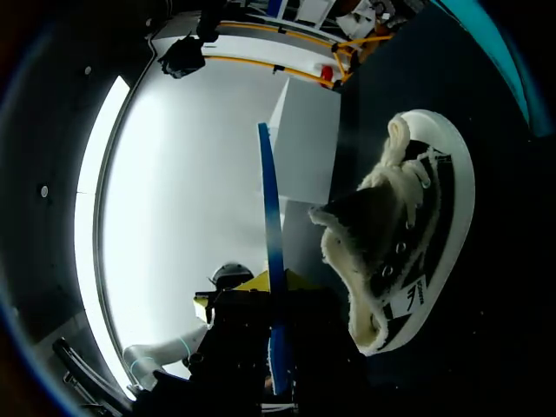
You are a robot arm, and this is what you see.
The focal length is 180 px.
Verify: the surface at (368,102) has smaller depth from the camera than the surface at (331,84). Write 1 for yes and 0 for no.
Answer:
1
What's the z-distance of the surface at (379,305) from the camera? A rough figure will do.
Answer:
Looks like 10 cm.
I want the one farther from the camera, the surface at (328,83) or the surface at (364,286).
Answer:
The surface at (328,83) is the more distant one.
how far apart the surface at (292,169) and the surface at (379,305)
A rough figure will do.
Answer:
roughly 32 cm
